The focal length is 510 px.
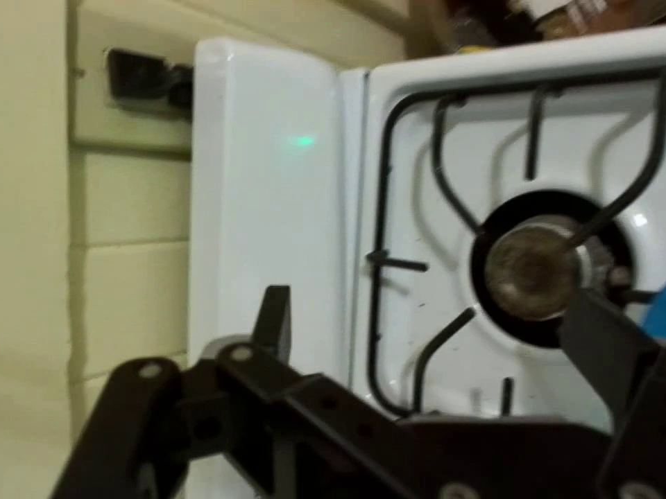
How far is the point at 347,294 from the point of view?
0.40 metres

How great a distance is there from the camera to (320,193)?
1.218 ft

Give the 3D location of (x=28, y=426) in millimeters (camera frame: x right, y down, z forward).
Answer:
(-168, 98, 279)

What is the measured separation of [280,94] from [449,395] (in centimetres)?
24.2

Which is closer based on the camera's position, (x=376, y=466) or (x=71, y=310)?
(x=376, y=466)

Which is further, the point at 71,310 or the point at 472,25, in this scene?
the point at 472,25

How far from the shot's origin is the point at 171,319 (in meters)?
0.37

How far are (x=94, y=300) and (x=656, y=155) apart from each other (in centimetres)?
32.3

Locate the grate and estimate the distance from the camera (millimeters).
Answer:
[376, 308], 392 millimeters

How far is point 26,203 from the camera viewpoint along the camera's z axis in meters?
0.27

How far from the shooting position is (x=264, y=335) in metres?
0.13

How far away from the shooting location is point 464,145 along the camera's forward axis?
35.4 cm

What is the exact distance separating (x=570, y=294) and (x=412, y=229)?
12.1cm

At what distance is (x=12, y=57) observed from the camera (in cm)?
26.0

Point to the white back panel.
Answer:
(277, 207)

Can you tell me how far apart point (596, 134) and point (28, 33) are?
12.68 inches

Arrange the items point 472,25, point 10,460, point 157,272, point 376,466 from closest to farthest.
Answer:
point 376,466
point 10,460
point 157,272
point 472,25

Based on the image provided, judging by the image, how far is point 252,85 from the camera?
32.8 centimetres

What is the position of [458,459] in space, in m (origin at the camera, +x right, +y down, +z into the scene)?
(0.019, 0.032, 0.076)
